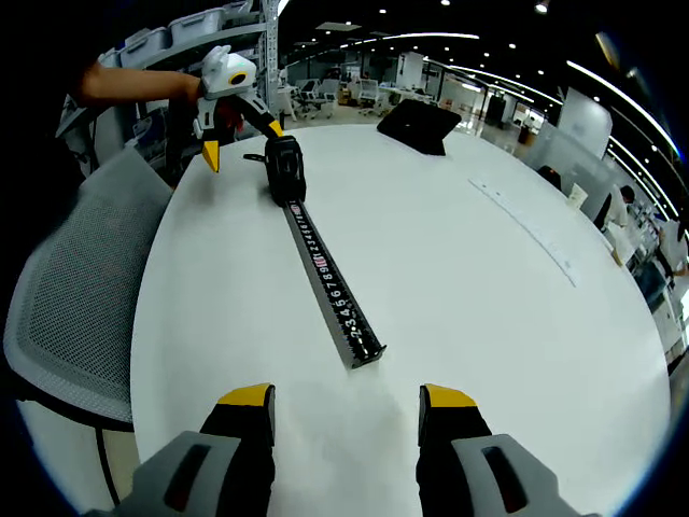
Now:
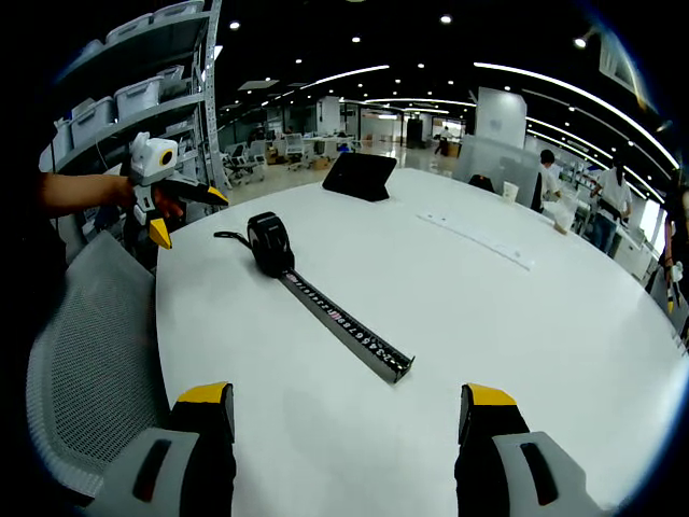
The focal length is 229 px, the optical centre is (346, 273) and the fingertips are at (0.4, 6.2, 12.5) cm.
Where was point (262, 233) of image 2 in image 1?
[273, 155]
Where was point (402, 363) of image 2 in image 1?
[370, 348]
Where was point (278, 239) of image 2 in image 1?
[287, 164]
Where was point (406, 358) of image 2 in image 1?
[377, 343]
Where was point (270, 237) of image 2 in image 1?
[280, 161]
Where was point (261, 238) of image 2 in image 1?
[271, 160]
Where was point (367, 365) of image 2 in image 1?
[331, 335]
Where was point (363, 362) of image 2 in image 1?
[328, 329]
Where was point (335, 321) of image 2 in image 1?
[316, 269]
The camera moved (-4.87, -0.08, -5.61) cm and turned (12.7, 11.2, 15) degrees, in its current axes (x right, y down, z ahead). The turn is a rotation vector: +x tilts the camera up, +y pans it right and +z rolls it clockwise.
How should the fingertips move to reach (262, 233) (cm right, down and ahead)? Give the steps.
Match in image 1: (273, 155)
Lens distortion: too large to triangulate
Depth by eye: about 31.0 cm
Right of the camera: about -12.1 cm
Down from the camera: about -5.9 cm
From the fingertips = (right, down, depth) - fingertips = (-12.1, -5.9, 31.0) - (0.4, 6.2, 12.5) = (-12.5, -12.1, 18.5) cm
Would closing now pinch that exact spot? no
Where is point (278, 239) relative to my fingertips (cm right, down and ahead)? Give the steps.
Match in image 1: (287, 164)
Lens distortion: too large to triangulate
Depth by eye: about 31.3 cm
Right of the camera: about -9.7 cm
Down from the camera: about -4.9 cm
From the fingertips = (right, down, depth) - fingertips = (-9.7, -4.9, 31.3) - (0.4, 6.2, 12.5) = (-10.1, -11.1, 18.8) cm
Would closing now pinch that exact spot? no
